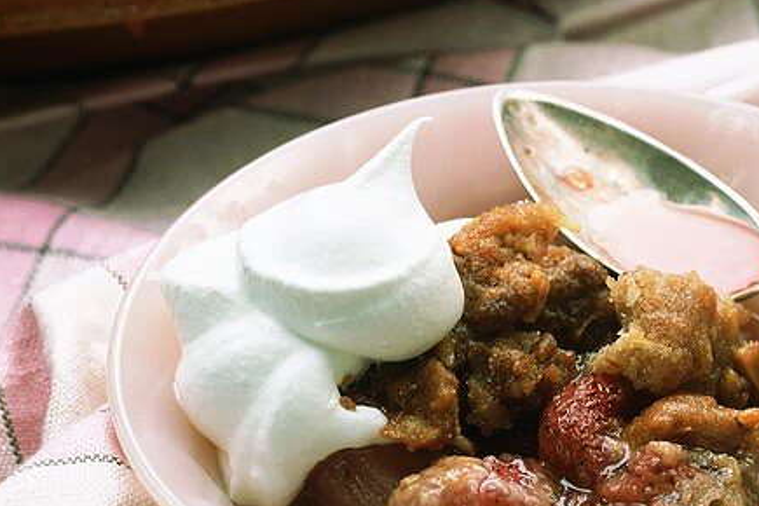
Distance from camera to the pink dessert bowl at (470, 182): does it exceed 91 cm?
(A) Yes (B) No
(B) No

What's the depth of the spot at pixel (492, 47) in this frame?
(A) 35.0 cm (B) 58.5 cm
(B) 58.5 cm

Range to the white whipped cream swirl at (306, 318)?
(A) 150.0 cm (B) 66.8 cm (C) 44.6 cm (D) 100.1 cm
(C) 44.6 cm

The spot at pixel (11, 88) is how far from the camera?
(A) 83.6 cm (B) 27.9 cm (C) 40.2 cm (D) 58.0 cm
(D) 58.0 cm

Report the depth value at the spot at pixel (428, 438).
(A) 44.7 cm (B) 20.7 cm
(A) 44.7 cm

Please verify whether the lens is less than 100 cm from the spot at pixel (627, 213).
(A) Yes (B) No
(A) Yes

